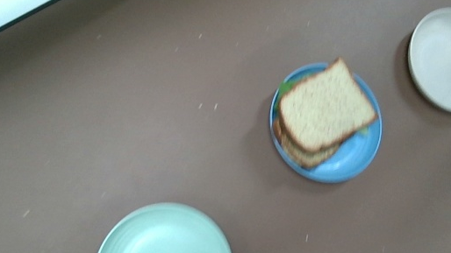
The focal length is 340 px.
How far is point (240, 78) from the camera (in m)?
0.574
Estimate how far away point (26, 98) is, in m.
0.507
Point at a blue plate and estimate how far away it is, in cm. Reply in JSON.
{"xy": [361, 161], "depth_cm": 57.7}
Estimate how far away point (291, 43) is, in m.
0.599
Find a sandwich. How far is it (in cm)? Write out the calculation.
Location: (325, 113)
Edge pixels: (277, 139), (359, 87)
Size in pixels = sqrt((359 - 277)^2 + (139 - 87)^2) = 97 px
Actual size ≈ 15.1 cm
Depth = focal length * actual size / size in pixels = 340 * 15.1 / 97 = 52.9 cm
